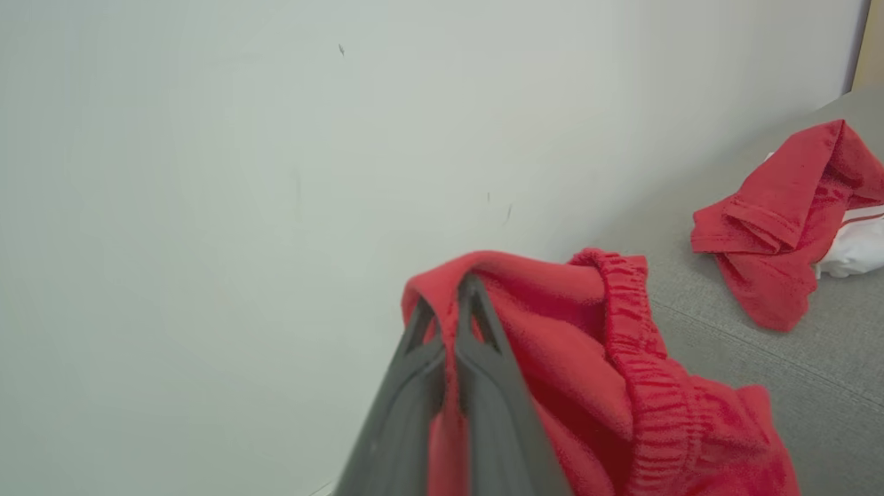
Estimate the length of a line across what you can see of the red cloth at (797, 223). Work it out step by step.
True size ~ 16.7 cm
Edges: (728, 284), (875, 157)
Size in pixels = sqrt((875 - 728)**2 + (284 - 157)**2) = 194 px
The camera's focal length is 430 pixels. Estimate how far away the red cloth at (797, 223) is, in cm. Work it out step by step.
Distance = focal length * true size / size in pixels = 430 * 16.7 / 194 = 37.0 cm
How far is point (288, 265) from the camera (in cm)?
46.0
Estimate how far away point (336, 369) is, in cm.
53.8
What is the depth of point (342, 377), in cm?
54.9
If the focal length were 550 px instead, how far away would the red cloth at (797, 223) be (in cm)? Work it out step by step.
Distance = focal length * true size / size in pixels = 550 * 16.7 / 194 = 47.3 cm
